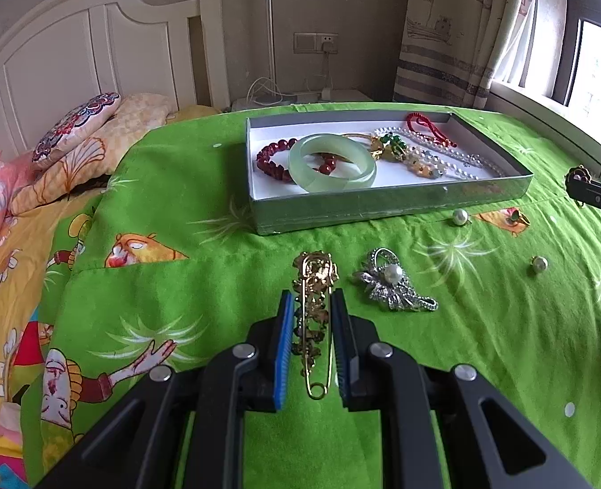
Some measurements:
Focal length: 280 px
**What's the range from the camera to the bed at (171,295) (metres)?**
About 0.162 m.

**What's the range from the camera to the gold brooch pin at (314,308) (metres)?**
About 0.119 m.

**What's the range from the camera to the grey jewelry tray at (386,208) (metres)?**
About 0.201 m.

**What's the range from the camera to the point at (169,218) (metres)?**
About 0.217 m.

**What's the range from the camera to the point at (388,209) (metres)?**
About 0.203 m.

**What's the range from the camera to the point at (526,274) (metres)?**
About 0.161 m.

